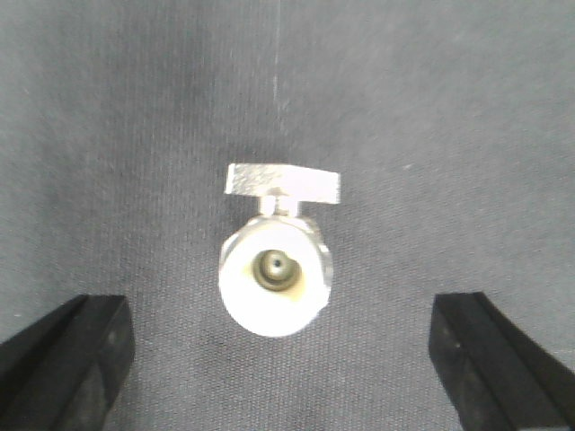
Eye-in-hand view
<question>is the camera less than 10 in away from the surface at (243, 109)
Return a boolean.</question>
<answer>true</answer>
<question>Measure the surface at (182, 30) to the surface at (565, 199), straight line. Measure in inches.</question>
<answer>7.8</answer>
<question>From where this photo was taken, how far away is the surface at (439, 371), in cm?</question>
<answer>10.4</answer>
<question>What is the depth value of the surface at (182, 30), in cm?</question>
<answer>21.6</answer>
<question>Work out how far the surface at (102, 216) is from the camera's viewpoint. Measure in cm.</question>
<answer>21.6</answer>
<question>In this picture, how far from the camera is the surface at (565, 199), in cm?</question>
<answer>20.7</answer>
